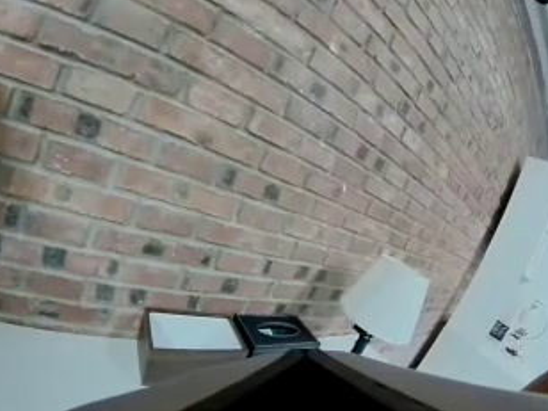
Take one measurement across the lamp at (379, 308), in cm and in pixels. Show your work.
True size: about 21.5 cm
Opposite edges: (369, 341), (396, 260)
Apparent size = sqrt((396 - 369)^2 + (341 - 260)^2) = 85 px
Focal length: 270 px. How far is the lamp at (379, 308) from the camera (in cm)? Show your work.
Depth = focal length * true size / apparent size = 270 * 21.5 / 85 = 68.3 cm
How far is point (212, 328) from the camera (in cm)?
54.8
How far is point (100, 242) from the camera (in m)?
0.414
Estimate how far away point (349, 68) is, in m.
0.566
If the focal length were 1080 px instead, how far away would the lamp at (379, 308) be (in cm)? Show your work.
Depth = focal length * true size / apparent size = 1080 * 21.5 / 85 = 273.2 cm
